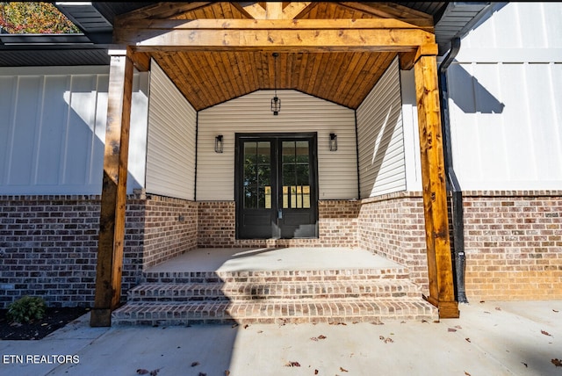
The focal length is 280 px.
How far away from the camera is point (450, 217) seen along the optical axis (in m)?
3.56

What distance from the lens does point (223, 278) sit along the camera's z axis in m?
3.25

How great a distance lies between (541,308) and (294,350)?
2.97 metres

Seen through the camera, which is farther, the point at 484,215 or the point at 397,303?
the point at 484,215

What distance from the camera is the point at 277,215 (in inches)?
218

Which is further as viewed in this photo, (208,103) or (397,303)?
(208,103)

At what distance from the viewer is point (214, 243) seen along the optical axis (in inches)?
212

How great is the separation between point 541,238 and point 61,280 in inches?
237

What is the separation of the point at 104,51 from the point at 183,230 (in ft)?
9.17

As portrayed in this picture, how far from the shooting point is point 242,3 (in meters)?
2.97

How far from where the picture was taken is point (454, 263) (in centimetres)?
349

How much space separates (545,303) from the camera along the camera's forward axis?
332 centimetres

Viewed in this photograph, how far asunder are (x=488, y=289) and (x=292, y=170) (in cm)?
359

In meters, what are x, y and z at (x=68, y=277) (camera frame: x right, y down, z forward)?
(-2.64, 1.10, 3.45)

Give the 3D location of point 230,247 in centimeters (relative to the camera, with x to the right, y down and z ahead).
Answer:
(-98, 115, 539)

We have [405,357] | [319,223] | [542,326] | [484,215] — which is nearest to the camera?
[405,357]

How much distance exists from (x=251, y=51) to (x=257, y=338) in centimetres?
291

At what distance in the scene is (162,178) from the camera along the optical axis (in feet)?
13.3

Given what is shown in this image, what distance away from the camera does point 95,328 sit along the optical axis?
109 inches

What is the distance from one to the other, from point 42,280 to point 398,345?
4.08 meters

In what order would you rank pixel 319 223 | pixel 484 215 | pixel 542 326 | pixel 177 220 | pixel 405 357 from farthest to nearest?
pixel 319 223, pixel 177 220, pixel 484 215, pixel 542 326, pixel 405 357

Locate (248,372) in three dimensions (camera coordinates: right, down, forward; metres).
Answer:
(-0.23, 1.32, 2.00)

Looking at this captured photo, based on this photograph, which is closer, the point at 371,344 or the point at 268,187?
the point at 371,344
